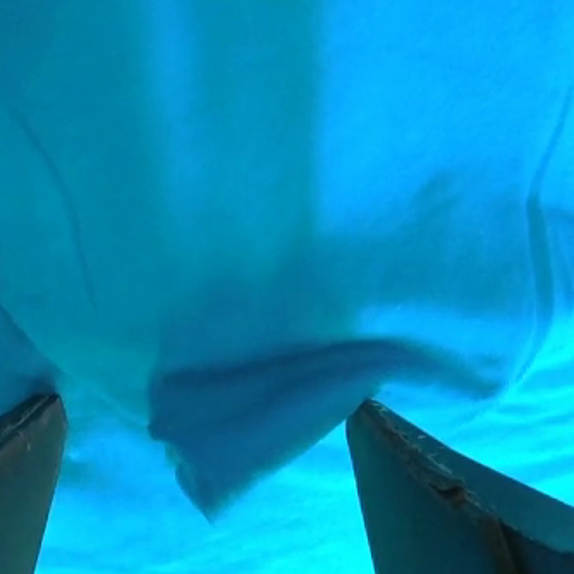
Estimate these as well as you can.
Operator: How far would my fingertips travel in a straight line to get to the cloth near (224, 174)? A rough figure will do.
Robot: 0.05 meters
